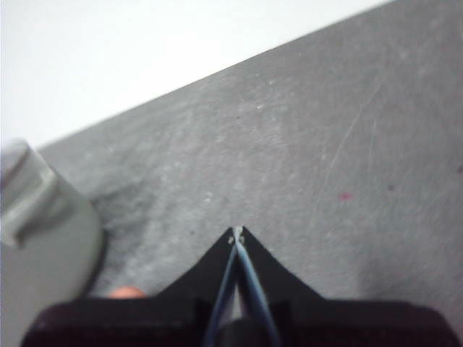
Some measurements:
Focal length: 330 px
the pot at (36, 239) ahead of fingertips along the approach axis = 5 inches
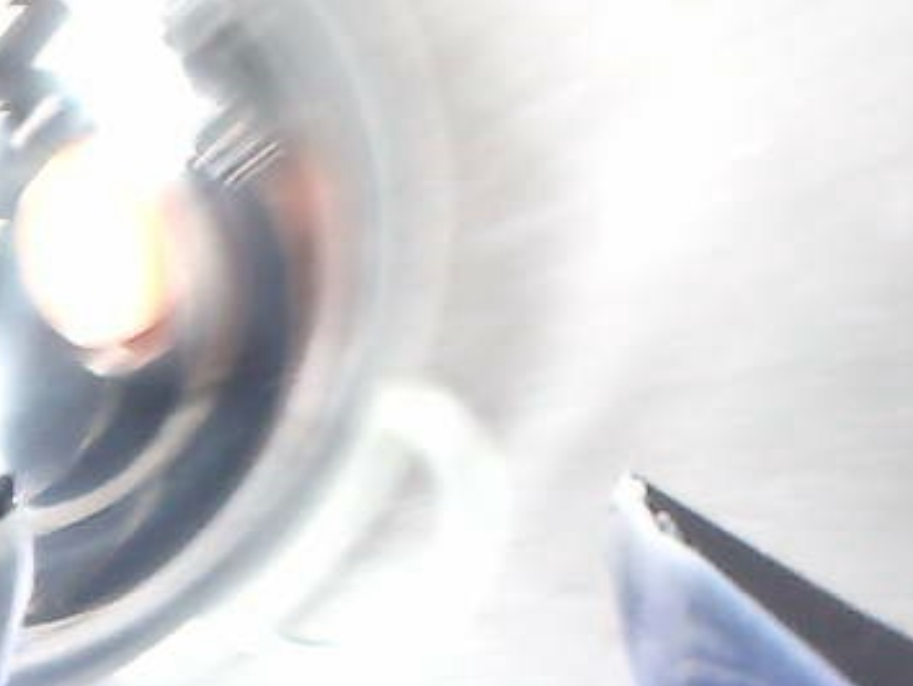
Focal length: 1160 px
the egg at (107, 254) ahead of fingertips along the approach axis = 10 inches
